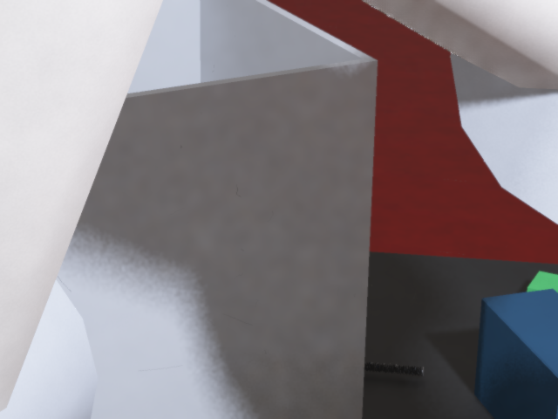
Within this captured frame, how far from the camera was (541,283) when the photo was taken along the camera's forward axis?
36.94 inches

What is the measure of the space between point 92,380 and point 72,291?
0.13 m

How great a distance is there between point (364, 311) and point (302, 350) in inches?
1.51

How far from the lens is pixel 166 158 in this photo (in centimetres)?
66.3

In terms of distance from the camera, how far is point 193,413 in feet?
2.37

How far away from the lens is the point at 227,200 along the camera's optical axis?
2.254ft

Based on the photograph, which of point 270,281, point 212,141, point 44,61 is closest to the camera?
point 44,61

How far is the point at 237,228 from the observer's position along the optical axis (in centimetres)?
69.5

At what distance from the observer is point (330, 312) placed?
741 millimetres

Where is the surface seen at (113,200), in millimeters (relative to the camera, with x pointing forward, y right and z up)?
(659, -75, 4)

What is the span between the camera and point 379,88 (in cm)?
360.1

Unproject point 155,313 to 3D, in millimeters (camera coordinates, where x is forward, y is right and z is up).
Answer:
(691, -59, -50)

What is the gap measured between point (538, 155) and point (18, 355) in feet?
0.60

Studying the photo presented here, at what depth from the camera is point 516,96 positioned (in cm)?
47.2

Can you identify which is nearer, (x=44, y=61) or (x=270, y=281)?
(x=44, y=61)

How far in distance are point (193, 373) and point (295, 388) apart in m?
0.06

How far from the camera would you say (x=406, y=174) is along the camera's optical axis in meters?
3.09

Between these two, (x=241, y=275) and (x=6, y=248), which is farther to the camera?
(x=241, y=275)

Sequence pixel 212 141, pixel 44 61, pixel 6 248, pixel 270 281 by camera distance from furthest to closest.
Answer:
1. pixel 270 281
2. pixel 212 141
3. pixel 6 248
4. pixel 44 61

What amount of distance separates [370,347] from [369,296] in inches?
2.74

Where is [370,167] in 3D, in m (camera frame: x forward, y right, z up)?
(0.719, 0.045, 0.021)

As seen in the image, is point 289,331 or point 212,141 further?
point 289,331

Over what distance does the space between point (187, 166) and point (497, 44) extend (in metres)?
0.26
